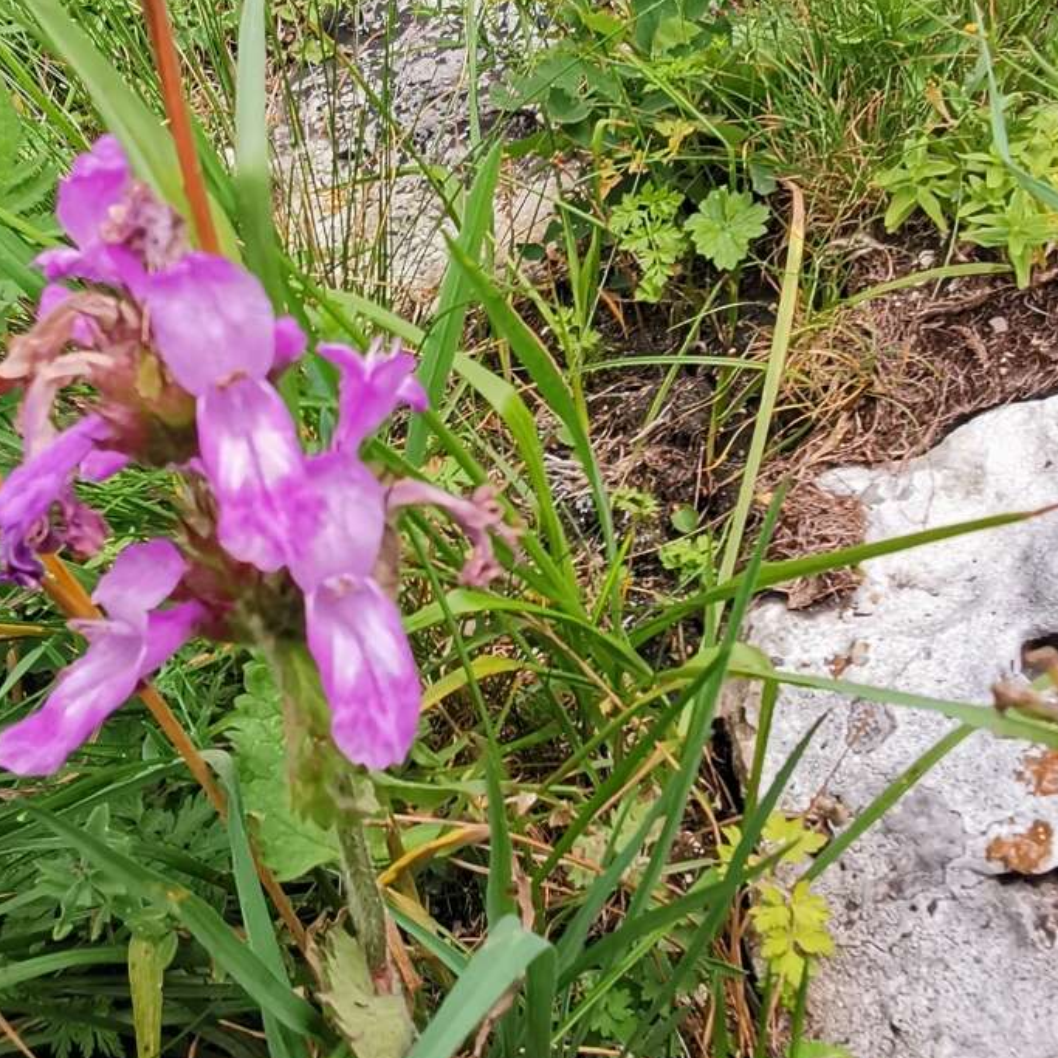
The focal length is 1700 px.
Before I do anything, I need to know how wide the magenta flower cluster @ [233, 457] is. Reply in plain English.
To fit around the magenta flower cluster @ [233, 457], the fingers should spread 3.5 centimetres.
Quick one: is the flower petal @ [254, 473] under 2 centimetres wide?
Yes.
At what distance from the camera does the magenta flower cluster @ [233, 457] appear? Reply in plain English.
The distance from the camera to the magenta flower cluster @ [233, 457] is 12.6 centimetres.
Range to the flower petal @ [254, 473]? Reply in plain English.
Measured from the camera, the flower petal @ [254, 473] is 12.6 centimetres away.
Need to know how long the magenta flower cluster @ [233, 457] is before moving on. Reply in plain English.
Measured end to end, the magenta flower cluster @ [233, 457] is approximately 5.0 centimetres.
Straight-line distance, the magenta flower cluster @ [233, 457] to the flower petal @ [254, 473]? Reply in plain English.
The distance of the magenta flower cluster @ [233, 457] from the flower petal @ [254, 473] is about 0.2 centimetres.
